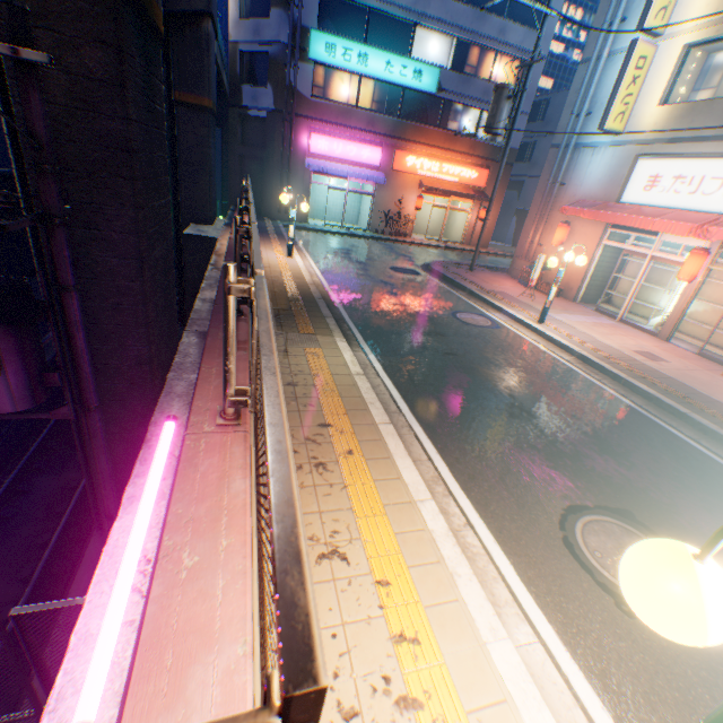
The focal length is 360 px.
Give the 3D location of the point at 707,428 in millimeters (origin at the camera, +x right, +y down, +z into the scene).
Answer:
(6443, 1251, 6727)

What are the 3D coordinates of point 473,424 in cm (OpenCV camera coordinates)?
(183, 102, 588)

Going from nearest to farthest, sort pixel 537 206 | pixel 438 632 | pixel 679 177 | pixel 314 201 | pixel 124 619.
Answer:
pixel 124 619 → pixel 438 632 → pixel 679 177 → pixel 537 206 → pixel 314 201

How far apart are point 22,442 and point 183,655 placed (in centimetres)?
1659

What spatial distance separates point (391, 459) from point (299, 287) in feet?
23.5

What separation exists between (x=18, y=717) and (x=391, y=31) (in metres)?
28.8

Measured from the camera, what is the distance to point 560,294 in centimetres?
1542

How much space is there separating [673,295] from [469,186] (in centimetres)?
1698

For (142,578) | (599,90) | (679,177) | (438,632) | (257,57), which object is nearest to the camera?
(142,578)

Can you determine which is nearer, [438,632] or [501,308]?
[438,632]

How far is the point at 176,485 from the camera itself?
237 centimetres

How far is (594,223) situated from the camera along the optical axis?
14.0 m

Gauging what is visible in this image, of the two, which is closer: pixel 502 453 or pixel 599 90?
pixel 502 453

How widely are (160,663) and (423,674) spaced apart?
1845 millimetres

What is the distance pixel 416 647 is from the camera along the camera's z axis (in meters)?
2.66

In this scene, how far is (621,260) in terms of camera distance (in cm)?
1464

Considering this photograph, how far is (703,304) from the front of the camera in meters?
12.2

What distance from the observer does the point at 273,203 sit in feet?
73.8

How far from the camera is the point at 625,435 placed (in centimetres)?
635

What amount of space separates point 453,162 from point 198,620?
28.3 meters

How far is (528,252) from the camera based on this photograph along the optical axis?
17250mm

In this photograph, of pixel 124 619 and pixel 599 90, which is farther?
pixel 599 90

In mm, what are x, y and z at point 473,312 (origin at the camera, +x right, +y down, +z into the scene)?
(3700, -1617, 11898)
